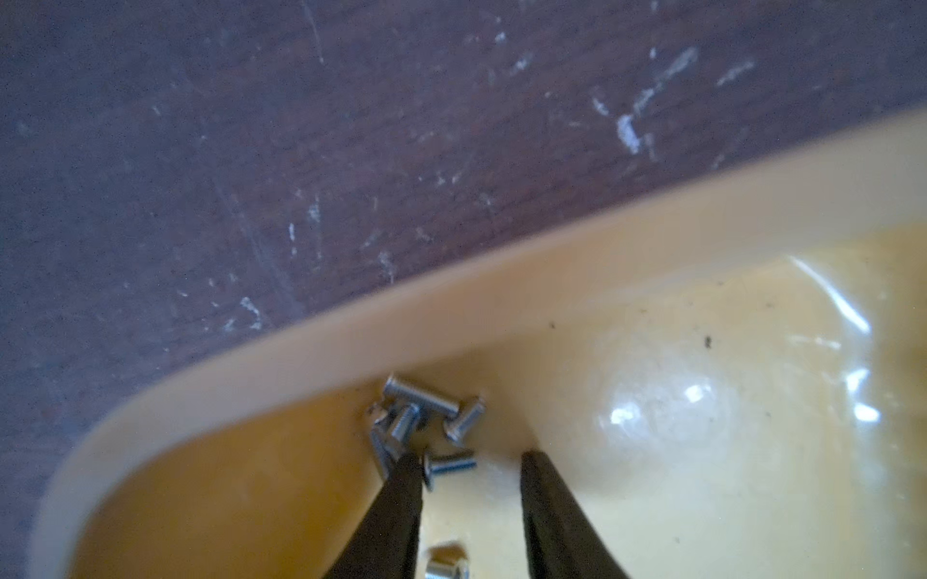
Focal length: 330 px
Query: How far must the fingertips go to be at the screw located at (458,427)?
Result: Roughly 13 mm.
